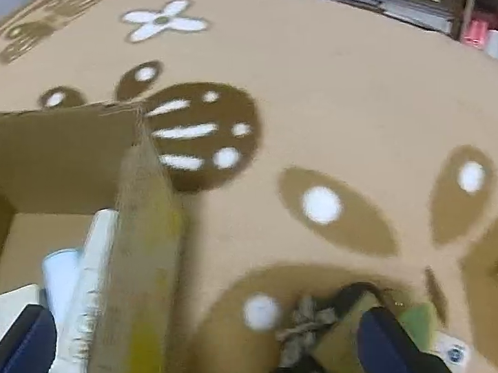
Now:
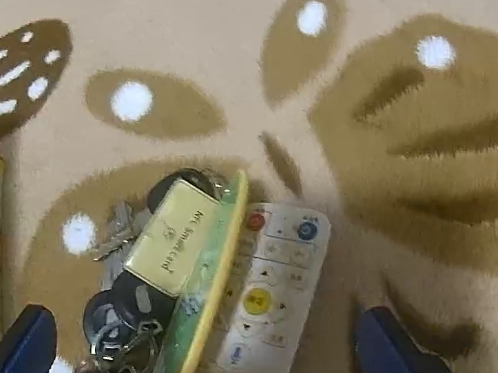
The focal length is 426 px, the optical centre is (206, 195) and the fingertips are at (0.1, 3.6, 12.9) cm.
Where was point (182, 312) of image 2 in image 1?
out of view
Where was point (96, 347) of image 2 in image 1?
out of view
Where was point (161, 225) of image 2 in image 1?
[346, 327]
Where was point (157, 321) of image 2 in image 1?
out of view
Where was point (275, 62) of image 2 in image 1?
[440, 208]
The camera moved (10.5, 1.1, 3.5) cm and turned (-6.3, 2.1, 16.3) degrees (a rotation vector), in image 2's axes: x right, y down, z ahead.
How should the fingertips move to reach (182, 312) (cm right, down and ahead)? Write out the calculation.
Match in image 1: out of view, so can't triangulate
Depth ≈ 16.7 cm
Right of the camera = (x − centre x) × depth ÷ focal length = (182 − 206) × 16.7 ÷ 426 = -0.9 cm
Down from the camera = (y − centre y) × depth ÷ focal length = (312 − 195) × 16.7 ÷ 426 = 4.6 cm
From the fingertips = (right, down, depth) − fingertips = (-0.9, 4.6, 16.7) − (0.1, 3.6, 12.9) = (-1.0, 1.0, 3.8) cm
Would the fingertips close on that exact spot? no
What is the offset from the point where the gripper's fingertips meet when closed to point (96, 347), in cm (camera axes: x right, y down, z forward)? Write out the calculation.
Match in image 1: out of view, so can't triangulate
Depth ≈ 18.2 cm
Right of the camera ≈ -5.0 cm
Down from the camera ≈ 6.9 cm
From the fingertips = (right, down, depth) − fingertips = (-5.0, 6.9, 18.2) − (0.1, 3.6, 12.9) = (-5.1, 3.3, 5.3) cm
Would the fingertips close on that exact spot? no
